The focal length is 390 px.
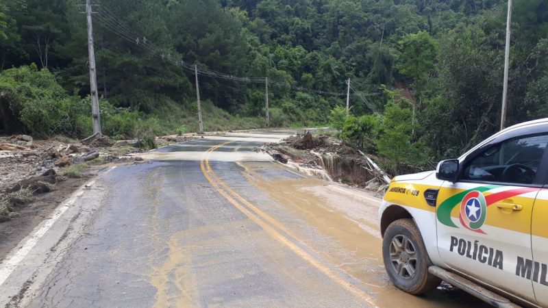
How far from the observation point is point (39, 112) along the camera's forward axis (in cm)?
2380

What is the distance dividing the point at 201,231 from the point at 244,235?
0.83 meters

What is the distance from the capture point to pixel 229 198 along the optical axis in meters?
9.54

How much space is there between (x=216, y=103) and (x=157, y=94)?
54.5ft

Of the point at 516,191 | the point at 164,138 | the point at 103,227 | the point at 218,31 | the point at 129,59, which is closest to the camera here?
the point at 516,191

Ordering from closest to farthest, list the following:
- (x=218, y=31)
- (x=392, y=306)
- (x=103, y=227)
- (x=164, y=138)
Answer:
(x=392, y=306)
(x=103, y=227)
(x=164, y=138)
(x=218, y=31)

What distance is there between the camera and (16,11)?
4644 centimetres

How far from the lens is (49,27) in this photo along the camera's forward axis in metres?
48.4

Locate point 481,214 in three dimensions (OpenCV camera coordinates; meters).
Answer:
(1.75, 0.51, 3.32)

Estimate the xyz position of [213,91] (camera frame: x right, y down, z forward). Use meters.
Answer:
(-10.70, -11.07, 69.38)

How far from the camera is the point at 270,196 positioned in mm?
9992

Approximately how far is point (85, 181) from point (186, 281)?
9037mm

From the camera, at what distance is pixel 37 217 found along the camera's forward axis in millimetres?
7668

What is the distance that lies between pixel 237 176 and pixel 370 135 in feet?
63.3

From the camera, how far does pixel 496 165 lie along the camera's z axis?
356cm

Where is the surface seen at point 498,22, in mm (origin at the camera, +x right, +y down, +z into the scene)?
(19197, -11284, 33625)

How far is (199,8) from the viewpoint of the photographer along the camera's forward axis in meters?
65.0

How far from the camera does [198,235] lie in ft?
21.5

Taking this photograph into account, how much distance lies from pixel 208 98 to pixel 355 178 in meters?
47.4

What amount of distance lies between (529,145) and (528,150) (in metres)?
0.05

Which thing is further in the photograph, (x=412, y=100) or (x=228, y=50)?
(x=228, y=50)

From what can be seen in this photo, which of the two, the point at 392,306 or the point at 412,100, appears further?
the point at 412,100

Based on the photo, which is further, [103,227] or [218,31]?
[218,31]
